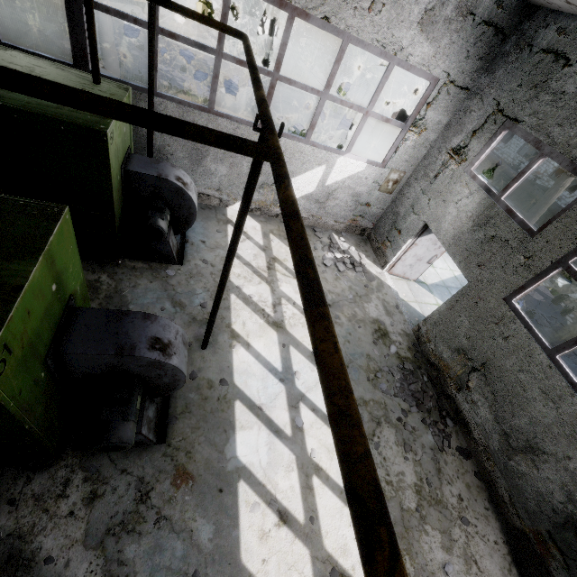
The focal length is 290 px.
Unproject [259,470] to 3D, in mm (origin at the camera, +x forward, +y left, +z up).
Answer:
(4926, 500, -3102)

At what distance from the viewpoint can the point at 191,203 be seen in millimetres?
6512

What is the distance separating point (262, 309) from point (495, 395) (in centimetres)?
551

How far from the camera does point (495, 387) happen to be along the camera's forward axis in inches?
248

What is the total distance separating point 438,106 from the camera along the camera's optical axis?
309 inches

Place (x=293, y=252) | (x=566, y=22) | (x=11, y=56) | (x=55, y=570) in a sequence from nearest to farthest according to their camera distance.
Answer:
(x=293, y=252), (x=55, y=570), (x=11, y=56), (x=566, y=22)

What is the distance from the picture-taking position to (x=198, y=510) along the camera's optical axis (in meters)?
4.31

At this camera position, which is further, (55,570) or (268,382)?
(268,382)

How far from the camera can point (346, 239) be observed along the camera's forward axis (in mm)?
10625

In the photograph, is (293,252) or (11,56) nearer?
(293,252)

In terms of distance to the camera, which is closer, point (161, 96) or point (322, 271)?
point (161, 96)

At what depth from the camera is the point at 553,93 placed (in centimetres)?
586

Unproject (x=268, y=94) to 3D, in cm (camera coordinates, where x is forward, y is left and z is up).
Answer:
(703, 49, 474)

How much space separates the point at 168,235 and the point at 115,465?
4.48 metres

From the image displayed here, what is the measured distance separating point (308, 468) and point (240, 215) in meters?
4.58

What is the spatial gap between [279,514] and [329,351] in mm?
4758

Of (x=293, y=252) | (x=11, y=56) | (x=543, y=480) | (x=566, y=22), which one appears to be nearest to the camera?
(x=293, y=252)

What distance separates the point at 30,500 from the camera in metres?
3.79

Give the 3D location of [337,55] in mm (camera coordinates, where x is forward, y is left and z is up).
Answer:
(6652, -1133, 5374)

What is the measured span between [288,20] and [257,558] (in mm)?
9738

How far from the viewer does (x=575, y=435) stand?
500 centimetres

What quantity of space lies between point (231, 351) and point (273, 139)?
15.1 feet

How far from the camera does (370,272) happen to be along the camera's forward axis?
9789 millimetres
